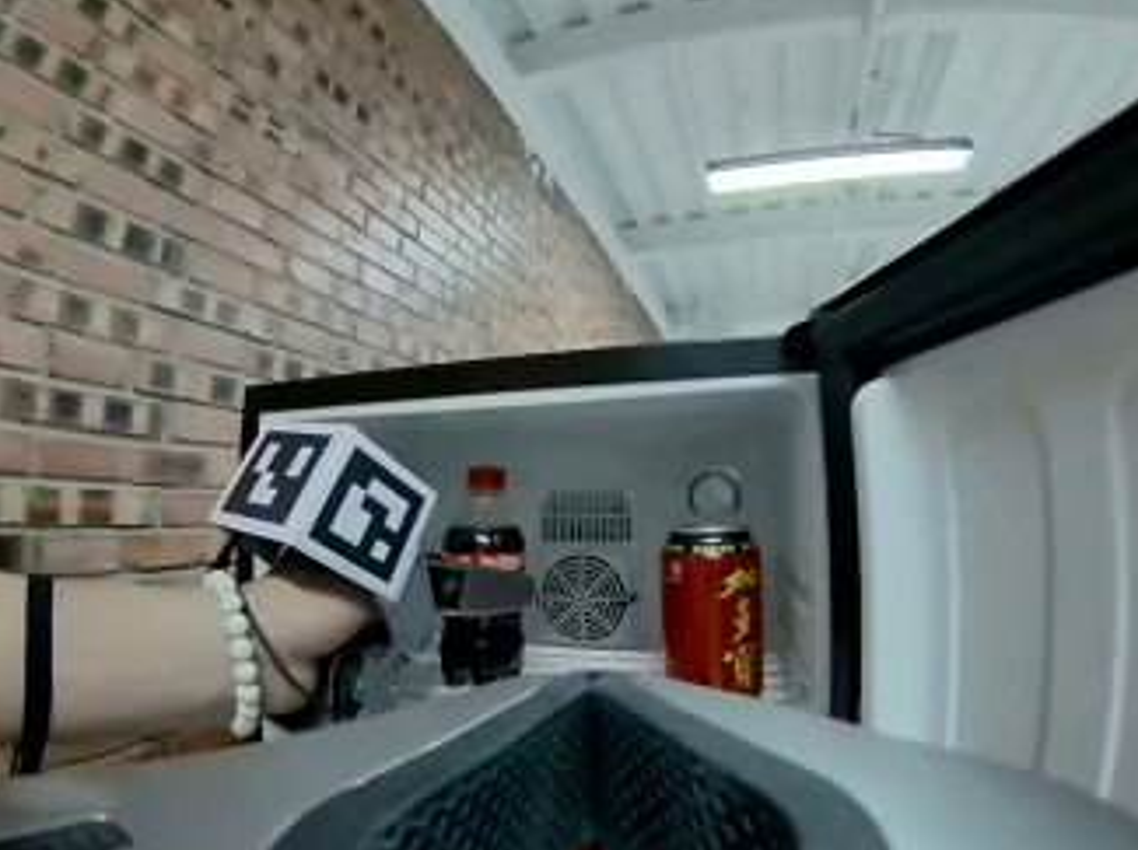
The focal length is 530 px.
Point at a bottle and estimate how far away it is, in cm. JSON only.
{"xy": [481, 648], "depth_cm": 35.2}
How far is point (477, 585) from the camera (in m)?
0.309
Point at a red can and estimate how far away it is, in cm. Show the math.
Location: (716, 603)
Opposite edges: (663, 610), (761, 610)
Size in pixels = 761 − 663 = 98 px
Actual size ≈ 6.1 cm
Depth = focal length × actual size / size in pixels = 530 × 6.1 / 98 = 33.0 cm
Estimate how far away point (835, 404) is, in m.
0.214
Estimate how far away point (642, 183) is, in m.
2.705
